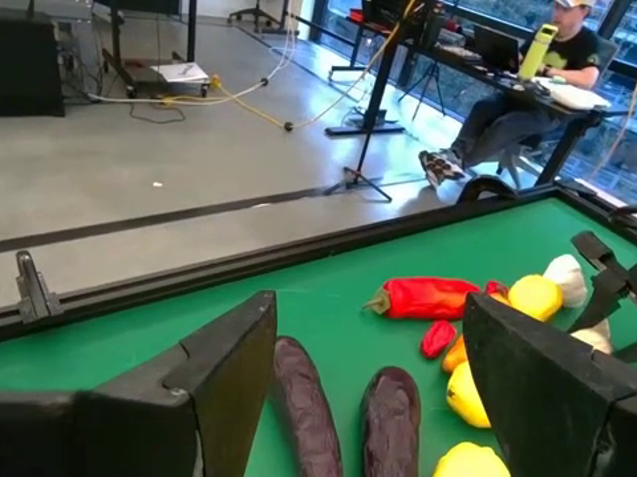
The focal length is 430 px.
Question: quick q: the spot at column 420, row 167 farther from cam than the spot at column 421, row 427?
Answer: yes

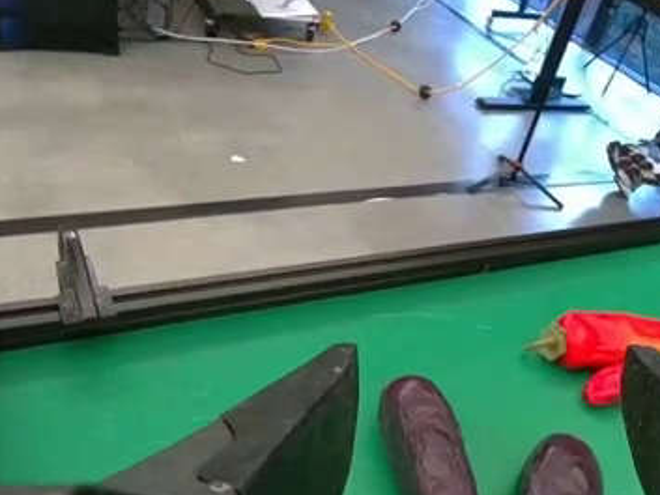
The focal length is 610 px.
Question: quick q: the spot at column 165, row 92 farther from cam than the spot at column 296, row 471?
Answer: yes

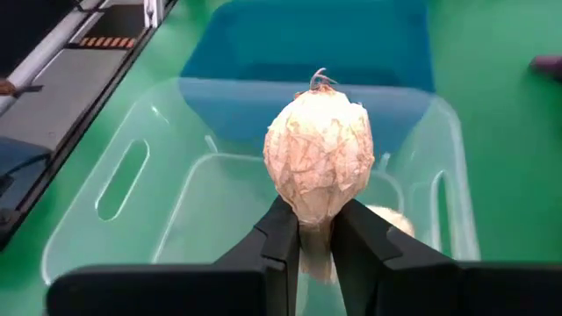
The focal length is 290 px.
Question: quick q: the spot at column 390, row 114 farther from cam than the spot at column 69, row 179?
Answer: no

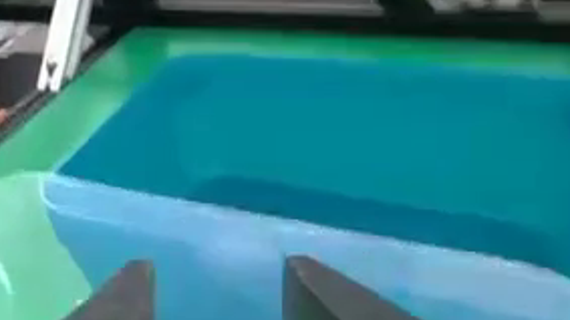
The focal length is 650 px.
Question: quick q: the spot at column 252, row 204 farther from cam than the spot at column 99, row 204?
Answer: yes

